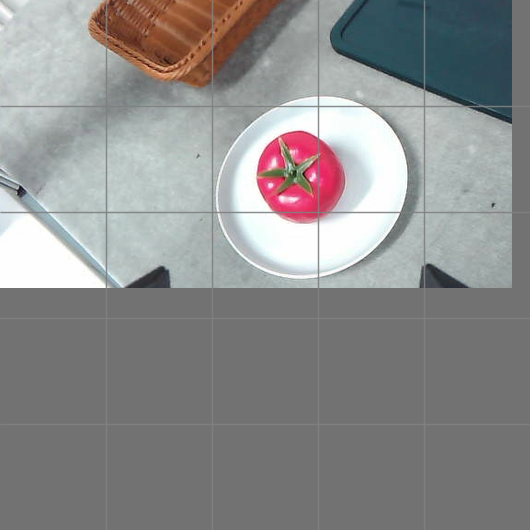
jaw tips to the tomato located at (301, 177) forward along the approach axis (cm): 21
